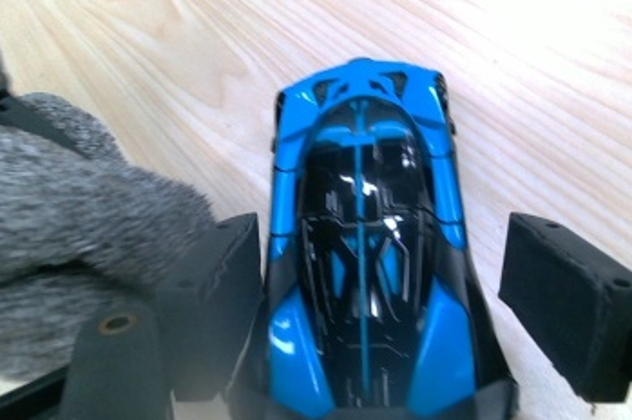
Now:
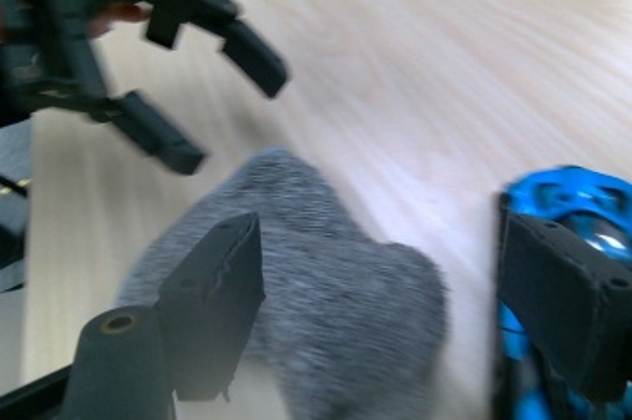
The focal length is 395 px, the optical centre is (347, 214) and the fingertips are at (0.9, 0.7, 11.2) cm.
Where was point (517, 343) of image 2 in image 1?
[279, 246]
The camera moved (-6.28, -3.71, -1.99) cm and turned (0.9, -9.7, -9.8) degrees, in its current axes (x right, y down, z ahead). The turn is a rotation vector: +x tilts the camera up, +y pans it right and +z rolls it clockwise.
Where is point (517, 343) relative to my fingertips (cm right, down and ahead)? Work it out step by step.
Same point in image 1: (279, 246)
Lens distortion: small
Without the rotation = (279, 246) rotated by (-0.9, 9.7, 9.8) degrees = (341, 245)
Disparity in x = 341 - 517 = -176 px
Pixels from centre = 341 - 347 = -6 px
Depth = (focal length * move right - pixels from centre * move ahead) / disparity = (395 * (-6.28) - (-6) * (-1.99)) / (-176) = (-2480.6 - 11.94) / (-176) = -2492.54 / (-176) = 14.2 cm
Right of the camera = (x - centre x) * depth / focal length = (517 - 347) * 14.2 / 395 = 6.1 cm
Down from the camera = (y - centre y) * depth / focal length = (343 - 214) * 14.2 / 395 = 4.6 cm
Offset = (right, down, depth) - fingertips = (6.1, 4.6, 14.2) - (0.9, 0.7, 11.2) = (5.2, 3.9, 3.0) cm
Between the fingers? no
